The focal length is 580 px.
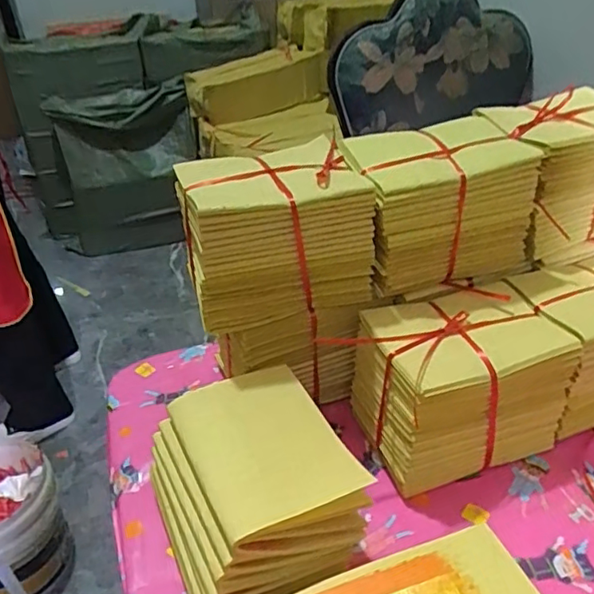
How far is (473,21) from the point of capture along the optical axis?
113.9 cm

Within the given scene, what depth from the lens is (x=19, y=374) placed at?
1737 millimetres

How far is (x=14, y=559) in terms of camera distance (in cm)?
110.7

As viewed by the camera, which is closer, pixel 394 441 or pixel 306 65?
pixel 394 441

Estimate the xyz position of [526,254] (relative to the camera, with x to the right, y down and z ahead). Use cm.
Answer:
(24.0, -4.5, 60.3)

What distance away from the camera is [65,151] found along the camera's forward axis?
2.54 m

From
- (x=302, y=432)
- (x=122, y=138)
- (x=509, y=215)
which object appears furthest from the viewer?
(x=122, y=138)

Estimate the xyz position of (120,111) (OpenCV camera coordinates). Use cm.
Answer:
(-70.4, -73.9, 229.6)

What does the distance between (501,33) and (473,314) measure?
80.6 centimetres

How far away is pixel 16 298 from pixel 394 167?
1.27 meters

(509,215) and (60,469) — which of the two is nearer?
(509,215)

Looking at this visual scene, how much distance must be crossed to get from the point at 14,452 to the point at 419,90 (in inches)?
45.79

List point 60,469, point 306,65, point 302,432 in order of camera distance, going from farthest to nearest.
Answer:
point 306,65, point 60,469, point 302,432

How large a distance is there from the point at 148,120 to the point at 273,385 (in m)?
2.03

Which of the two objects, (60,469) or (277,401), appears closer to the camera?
(277,401)

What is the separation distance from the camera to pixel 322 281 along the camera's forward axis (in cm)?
53.5

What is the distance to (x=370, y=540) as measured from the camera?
0.50m

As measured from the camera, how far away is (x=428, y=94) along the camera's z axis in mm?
1177

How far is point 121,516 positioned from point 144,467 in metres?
0.05

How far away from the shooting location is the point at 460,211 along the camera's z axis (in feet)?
1.75

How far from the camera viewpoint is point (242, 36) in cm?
214.2

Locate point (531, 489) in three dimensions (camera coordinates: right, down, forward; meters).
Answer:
(0.215, 0.176, 0.530)

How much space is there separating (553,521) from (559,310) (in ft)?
0.63
